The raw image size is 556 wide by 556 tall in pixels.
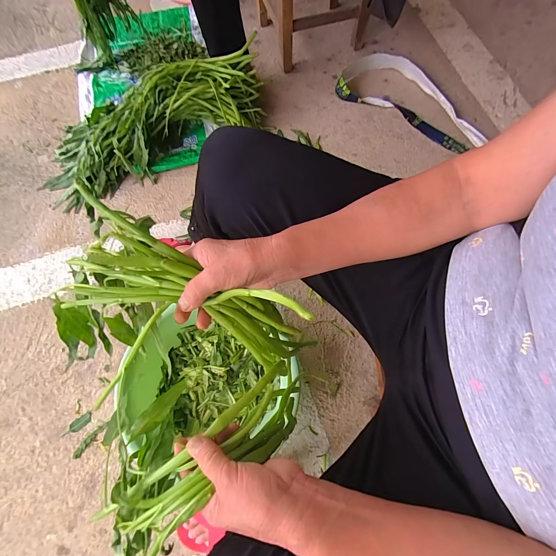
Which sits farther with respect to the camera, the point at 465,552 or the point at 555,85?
the point at 555,85

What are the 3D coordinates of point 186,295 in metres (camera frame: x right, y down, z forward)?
(-0.093, 0.018, 0.300)

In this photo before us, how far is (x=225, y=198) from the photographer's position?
342 millimetres

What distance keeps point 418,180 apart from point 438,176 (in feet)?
0.061

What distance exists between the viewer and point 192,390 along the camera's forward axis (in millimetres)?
636

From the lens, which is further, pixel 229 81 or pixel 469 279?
pixel 229 81

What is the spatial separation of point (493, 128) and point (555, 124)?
2.921 ft

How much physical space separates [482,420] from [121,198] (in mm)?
878

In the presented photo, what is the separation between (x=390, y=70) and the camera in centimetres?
98.6

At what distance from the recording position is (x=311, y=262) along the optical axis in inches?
12.09

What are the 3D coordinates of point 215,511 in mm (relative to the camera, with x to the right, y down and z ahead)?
(-55, 204, 261)

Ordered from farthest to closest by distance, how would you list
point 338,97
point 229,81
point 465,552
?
point 338,97 → point 229,81 → point 465,552

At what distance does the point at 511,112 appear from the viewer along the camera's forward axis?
92.2 centimetres

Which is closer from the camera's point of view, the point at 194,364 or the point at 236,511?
the point at 236,511

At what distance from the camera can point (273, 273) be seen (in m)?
0.300

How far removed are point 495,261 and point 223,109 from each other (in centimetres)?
77.4

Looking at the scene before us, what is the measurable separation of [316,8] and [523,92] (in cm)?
77.5

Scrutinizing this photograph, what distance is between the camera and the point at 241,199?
1.087 ft

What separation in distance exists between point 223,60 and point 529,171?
0.767m

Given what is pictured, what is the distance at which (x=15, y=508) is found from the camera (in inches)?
23.35

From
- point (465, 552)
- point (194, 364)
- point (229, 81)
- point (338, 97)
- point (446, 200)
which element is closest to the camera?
point (465, 552)

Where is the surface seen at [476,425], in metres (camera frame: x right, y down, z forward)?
(0.158, 0.117, 0.236)

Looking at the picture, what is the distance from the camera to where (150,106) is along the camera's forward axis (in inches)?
29.42
